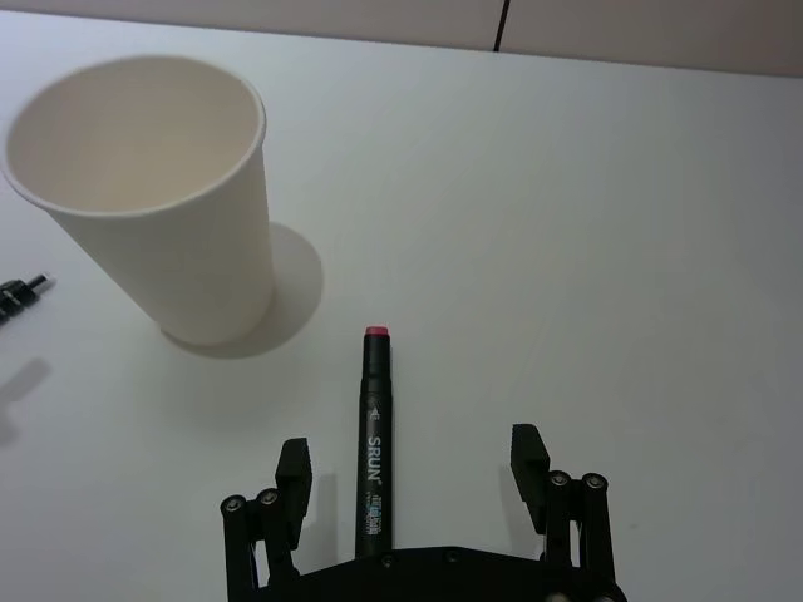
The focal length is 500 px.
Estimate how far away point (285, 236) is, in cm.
31.0
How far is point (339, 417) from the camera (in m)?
0.25
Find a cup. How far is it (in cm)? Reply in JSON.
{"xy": [151, 188], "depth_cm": 23.2}
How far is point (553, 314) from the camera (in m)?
0.29
